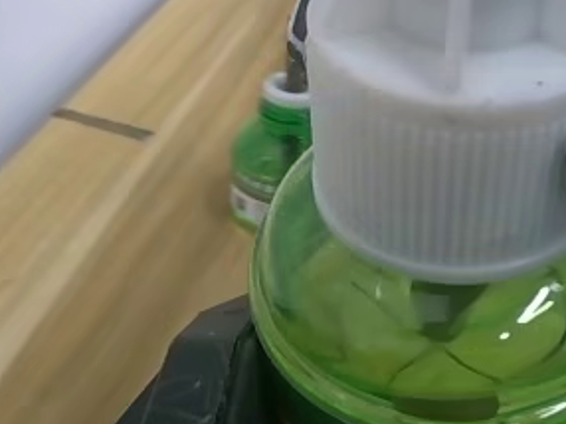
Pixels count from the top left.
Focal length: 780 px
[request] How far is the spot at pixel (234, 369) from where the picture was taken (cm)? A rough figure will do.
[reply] 7 centimeters
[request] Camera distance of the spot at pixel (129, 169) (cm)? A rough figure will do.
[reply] 33 centimeters
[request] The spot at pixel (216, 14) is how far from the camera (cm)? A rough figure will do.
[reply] 47 centimeters
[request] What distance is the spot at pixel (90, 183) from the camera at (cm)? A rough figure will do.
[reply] 32 centimeters
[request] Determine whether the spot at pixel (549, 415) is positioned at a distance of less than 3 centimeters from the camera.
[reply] no
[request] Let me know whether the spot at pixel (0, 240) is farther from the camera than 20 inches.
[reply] no
